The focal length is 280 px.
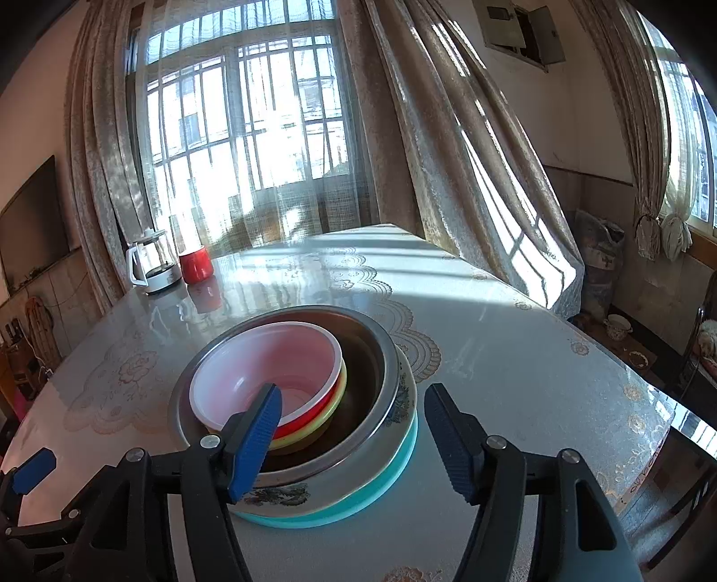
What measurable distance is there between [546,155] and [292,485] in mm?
2074

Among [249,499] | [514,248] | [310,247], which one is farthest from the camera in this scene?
[514,248]

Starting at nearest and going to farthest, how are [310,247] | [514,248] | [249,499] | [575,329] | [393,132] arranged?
1. [249,499]
2. [575,329]
3. [310,247]
4. [393,132]
5. [514,248]

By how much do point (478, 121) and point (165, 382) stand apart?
1.26m

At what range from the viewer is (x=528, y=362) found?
0.26 m

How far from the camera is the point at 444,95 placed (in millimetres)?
727

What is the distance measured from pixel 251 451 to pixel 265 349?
0.519ft

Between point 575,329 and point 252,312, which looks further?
point 252,312

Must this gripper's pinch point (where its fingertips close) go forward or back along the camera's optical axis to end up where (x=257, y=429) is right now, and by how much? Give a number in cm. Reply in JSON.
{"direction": "back", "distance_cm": 4.4}

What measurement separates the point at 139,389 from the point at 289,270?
1.385ft

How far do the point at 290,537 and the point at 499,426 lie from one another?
0.617 feet

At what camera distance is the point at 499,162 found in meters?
0.90

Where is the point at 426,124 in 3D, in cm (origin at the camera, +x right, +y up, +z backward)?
(26.6, 68.2, -79.9)

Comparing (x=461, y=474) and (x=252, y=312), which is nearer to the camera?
(x=461, y=474)

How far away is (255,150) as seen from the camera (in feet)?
3.21

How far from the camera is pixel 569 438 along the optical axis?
164 mm

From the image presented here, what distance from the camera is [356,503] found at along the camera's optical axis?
0.15 meters

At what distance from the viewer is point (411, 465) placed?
18.5cm

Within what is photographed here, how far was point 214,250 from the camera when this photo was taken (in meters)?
1.09

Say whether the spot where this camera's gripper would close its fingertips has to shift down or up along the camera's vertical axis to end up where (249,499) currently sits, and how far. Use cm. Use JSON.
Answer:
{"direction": "down", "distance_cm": 7.8}

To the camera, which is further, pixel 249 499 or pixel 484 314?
pixel 484 314

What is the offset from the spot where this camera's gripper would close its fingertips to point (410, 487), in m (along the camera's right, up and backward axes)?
(0.041, -0.090, -0.039)

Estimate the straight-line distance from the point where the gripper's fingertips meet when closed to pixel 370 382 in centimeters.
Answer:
6.0

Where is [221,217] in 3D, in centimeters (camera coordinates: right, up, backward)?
(-58.7, 42.8, -108.3)

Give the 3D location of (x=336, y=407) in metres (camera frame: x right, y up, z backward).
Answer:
(-0.011, -0.066, -0.184)

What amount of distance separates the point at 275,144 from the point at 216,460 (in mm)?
1220

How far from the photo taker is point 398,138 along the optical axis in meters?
0.90
